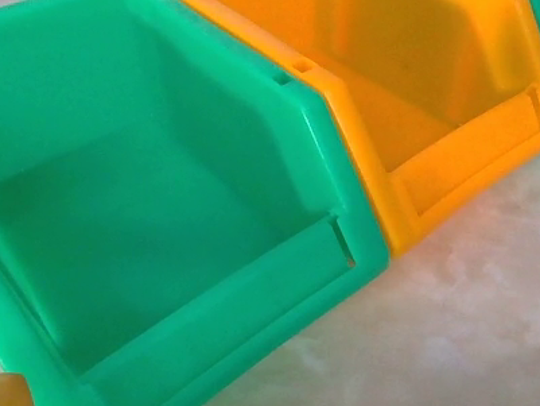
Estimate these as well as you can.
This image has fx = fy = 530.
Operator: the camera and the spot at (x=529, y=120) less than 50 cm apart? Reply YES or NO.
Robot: YES.
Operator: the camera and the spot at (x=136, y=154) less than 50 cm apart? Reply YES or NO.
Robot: YES.
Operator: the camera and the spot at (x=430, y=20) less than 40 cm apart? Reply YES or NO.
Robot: YES.
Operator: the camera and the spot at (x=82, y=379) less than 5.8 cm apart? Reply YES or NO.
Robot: NO.
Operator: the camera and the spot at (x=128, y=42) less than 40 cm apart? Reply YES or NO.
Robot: YES.
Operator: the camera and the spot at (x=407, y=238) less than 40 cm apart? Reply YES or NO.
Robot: YES.
